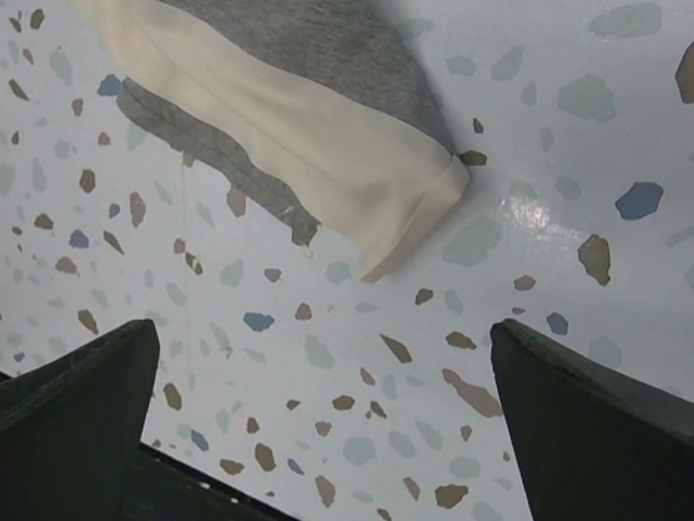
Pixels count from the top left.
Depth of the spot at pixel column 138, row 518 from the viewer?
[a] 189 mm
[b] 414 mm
b
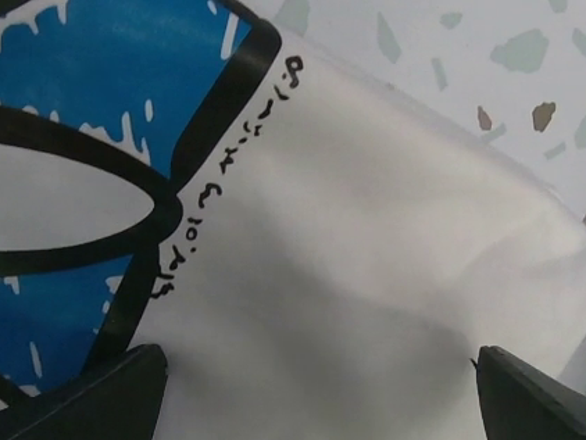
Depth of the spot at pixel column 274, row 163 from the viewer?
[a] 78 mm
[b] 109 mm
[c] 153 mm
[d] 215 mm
c
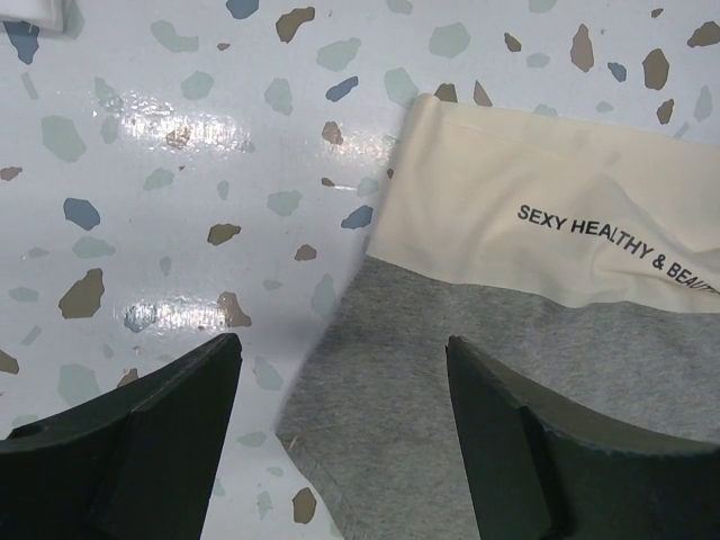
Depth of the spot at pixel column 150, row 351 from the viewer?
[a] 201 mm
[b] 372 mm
a
